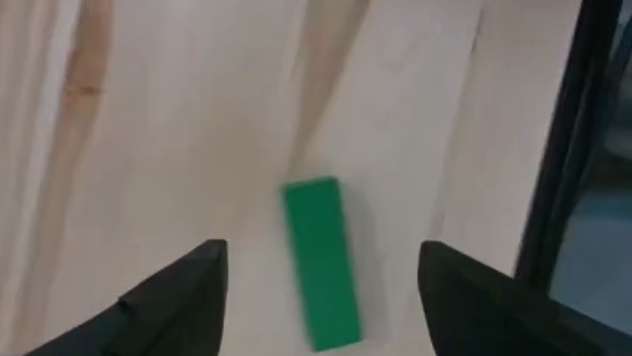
[INFO] lateral correction for the dark frame rail: right
[INFO] TCP advance needed to reach the dark frame rail: 15.1 cm
[INFO] jaw tip to the lone green bar distance: 11.4 cm
